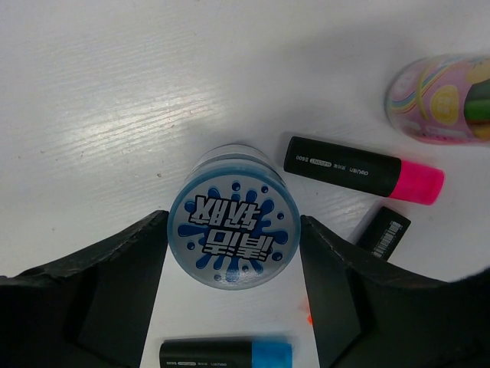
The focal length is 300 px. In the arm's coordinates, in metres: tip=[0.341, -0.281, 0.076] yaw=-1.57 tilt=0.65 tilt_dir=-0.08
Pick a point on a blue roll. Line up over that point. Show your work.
Blue roll: pixel (233, 238)
Spot straight below the gripper: (232, 220)
Offset right in the image ≈ 0.000 m
Offset up in the image ≈ -0.005 m
Image right, in the arm's axes = (cos(yaw), sin(yaw)) = (cos(-1.57), sin(-1.57)) = (0.001, -1.000)
Image up, in the arm's axes = (-sin(yaw), cos(yaw)) = (1.000, 0.001)
Move = offset right * image right + offset up * image up = 0.000 * (0.001, -1.000) + (-0.005) * (1.000, 0.001) = (-0.005, 0.000) m
Target = tip + move = (0.341, -0.281) + (-0.005, 0.000) = (0.336, -0.281) m
Distance to move = sqrt((-0.005)^2 + 0.000^2) = 0.005 m
Lined up already (within 0.02 m)? 0.005 < 0.02, so yes
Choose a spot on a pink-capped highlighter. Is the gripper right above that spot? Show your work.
Pink-capped highlighter: pixel (364, 170)
Spot straight below the gripper: (232, 220)
Offset right in the image ≈ 0.086 m
Offset up in the image ≈ 0.017 m
Image right, in the arm's axes = (cos(yaw), sin(yaw)) = (cos(-1.57), sin(-1.57)) = (0.001, -1.000)
Image up, in the arm's axes = (-sin(yaw), cos(yaw)) = (1.000, 0.001)
Move = offset right * image right + offset up * image up = 0.086 * (0.001, -1.000) + 0.017 * (1.000, 0.001) = (0.017, -0.086) m
Target = tip + move = (0.341, -0.281) + (0.017, -0.086) = (0.358, -0.367) m
Distance to move = sqrt(0.017^2 + (-0.086)^2) = 0.088 m
Lined up (within 0.02 m)? 0.088 >= 0.02, so no
